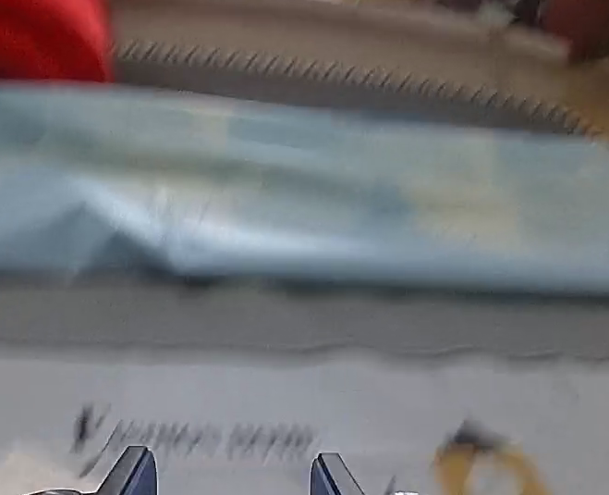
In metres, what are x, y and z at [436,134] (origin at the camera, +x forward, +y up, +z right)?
(0.733, 0.122, 0.143)

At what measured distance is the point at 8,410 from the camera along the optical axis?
1.050ft

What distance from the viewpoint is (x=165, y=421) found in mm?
337

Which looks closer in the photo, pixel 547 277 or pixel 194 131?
pixel 547 277

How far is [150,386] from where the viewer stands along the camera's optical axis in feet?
1.183

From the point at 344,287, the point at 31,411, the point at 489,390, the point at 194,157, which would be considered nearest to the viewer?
the point at 31,411

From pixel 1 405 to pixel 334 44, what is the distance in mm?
931

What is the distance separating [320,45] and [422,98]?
0.190 meters

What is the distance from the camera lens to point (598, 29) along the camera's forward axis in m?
1.147

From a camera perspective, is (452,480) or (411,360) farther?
(411,360)

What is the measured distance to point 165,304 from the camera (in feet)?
1.435

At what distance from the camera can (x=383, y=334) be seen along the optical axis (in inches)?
17.67

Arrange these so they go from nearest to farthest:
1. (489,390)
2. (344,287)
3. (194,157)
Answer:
(489,390) → (344,287) → (194,157)

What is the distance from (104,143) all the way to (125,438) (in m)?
0.322

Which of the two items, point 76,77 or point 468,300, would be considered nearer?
point 468,300

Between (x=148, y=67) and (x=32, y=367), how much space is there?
2.470 feet

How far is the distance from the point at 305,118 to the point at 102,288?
1.070 ft

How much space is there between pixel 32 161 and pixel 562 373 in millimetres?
431

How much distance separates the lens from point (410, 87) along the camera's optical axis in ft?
3.805

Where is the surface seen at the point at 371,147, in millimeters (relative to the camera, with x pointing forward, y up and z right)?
(690, 100, 67)

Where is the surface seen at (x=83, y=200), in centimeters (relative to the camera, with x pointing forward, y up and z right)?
(45.7, 3.4, -15.0)

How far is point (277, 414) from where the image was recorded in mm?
357

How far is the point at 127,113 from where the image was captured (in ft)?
1.959
